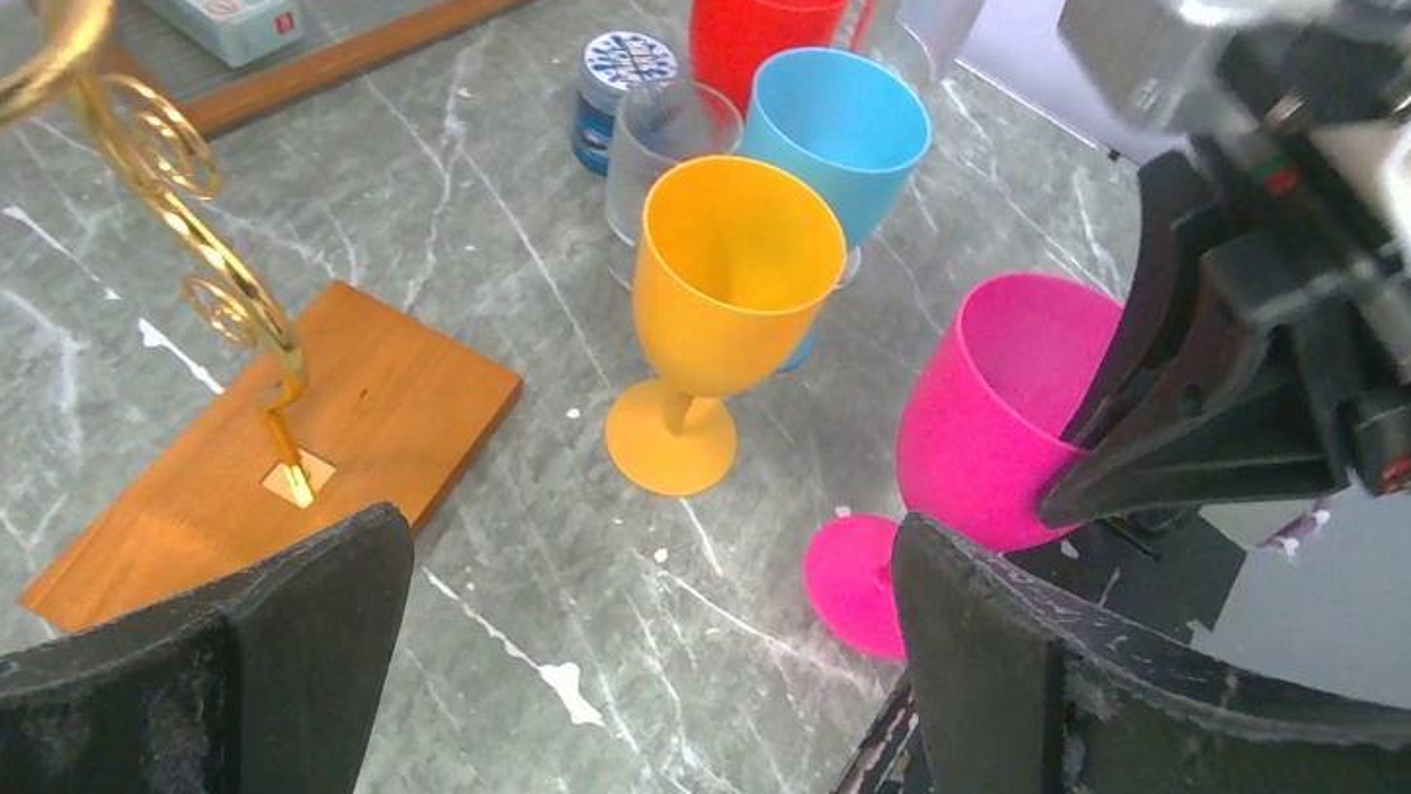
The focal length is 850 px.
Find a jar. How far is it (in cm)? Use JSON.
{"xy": [626, 57], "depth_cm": 52.2}
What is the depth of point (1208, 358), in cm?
19.6
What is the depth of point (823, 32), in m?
0.430
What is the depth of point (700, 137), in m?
0.476
